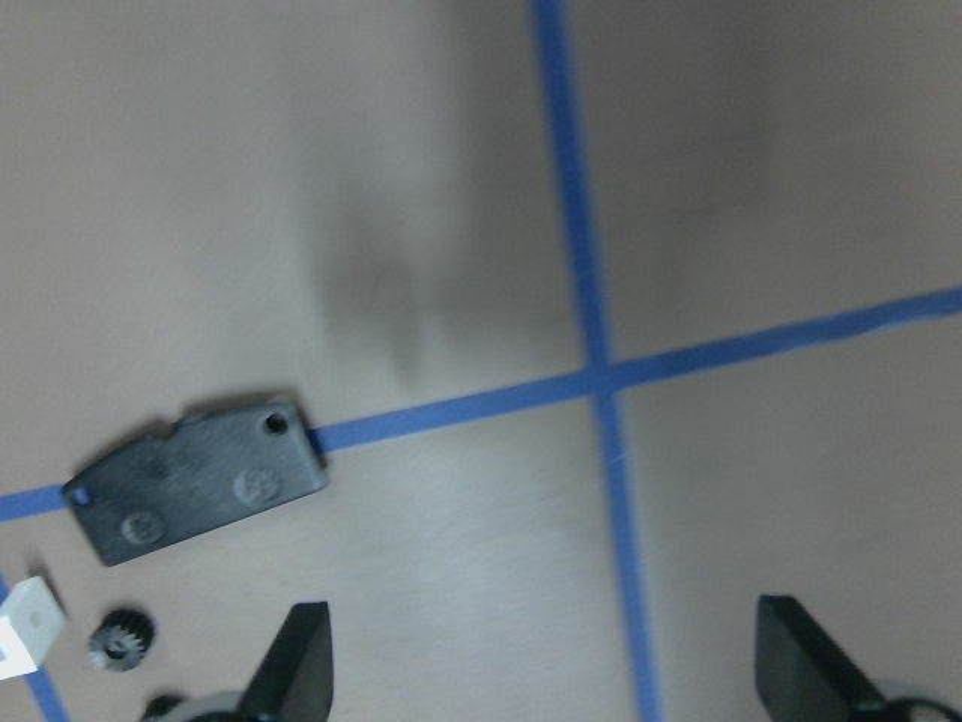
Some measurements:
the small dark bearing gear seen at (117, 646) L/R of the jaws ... left
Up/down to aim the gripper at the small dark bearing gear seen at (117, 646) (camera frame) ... down
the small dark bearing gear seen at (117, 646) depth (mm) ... 272
